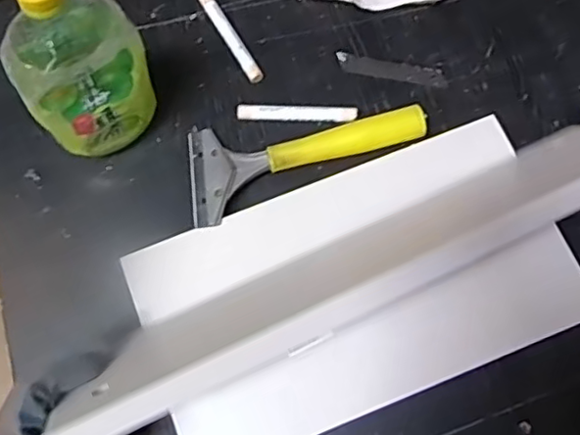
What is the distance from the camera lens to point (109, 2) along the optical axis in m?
0.455

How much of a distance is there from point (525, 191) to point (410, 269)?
117mm

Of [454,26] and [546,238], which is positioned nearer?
[546,238]

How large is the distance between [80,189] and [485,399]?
1.263 ft

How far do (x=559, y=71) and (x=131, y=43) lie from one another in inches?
15.45

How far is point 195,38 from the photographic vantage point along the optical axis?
59.5 centimetres

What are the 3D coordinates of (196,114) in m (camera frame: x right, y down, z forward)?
(-0.087, -0.096, 0.570)

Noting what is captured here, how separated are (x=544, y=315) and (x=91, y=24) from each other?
43.7cm

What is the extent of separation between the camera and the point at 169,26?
0.599 metres

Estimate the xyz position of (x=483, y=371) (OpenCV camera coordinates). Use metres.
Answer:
(0.156, 0.124, 0.501)

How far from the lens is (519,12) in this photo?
60.3cm

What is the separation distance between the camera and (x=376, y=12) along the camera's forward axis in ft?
1.973

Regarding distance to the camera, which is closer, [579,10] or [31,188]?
[31,188]

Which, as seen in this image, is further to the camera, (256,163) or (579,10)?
(579,10)

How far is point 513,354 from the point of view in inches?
19.92

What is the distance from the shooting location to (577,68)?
59.0cm

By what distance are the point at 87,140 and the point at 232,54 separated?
162 mm

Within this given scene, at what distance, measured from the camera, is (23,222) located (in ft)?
1.736

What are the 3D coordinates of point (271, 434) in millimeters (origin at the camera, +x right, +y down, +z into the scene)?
(-15, 175, 496)

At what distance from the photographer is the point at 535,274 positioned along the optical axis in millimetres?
524

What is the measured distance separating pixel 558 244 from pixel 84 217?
40.3cm
